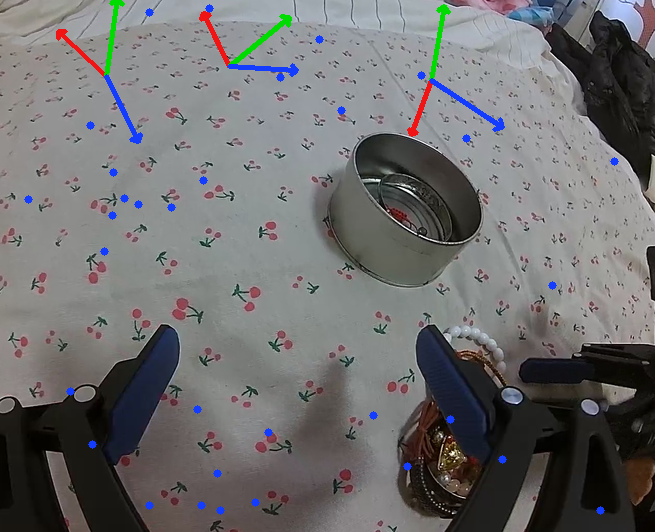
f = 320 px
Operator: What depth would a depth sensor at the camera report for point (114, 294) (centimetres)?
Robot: 14.9 cm
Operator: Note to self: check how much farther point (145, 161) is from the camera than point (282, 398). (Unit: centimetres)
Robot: 3.3 cm
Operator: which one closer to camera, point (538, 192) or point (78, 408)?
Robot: Point (78, 408)
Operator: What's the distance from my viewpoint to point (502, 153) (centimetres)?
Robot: 30.9 cm
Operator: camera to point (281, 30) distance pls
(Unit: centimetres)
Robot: 33.3 cm
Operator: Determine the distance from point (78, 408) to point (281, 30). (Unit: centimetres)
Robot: 44.7 cm
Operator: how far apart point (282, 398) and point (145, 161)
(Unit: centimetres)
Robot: 17.7 cm
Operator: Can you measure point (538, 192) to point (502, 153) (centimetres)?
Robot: 6.2 cm
